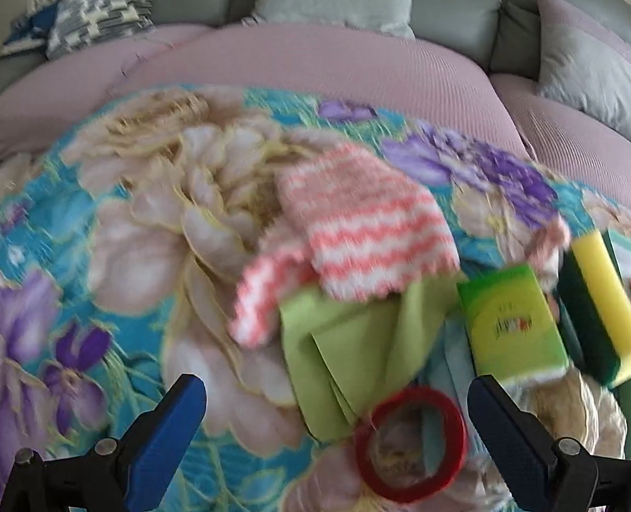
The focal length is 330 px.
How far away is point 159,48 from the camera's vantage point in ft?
2.03

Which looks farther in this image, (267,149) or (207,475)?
(267,149)

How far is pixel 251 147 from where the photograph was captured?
11.23 inches

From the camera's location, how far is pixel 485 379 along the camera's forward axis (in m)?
0.09

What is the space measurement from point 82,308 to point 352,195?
19.6 centimetres

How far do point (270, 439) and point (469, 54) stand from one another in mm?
972

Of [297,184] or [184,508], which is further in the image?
[297,184]

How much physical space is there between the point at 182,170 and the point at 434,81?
41.5 centimetres

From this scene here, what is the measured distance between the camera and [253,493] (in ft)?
0.42

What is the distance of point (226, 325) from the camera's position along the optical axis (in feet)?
0.61

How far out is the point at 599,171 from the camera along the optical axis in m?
0.38

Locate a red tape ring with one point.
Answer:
(411, 445)

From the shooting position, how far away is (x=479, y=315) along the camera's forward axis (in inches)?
5.89

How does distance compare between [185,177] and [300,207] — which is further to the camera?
[185,177]

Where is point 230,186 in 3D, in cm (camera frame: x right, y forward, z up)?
(-6.7, 25.2, 5.6)

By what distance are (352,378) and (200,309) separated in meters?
0.10

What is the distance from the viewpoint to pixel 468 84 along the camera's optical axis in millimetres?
480

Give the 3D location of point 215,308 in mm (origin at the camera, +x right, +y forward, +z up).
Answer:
(-61, 191, -31)
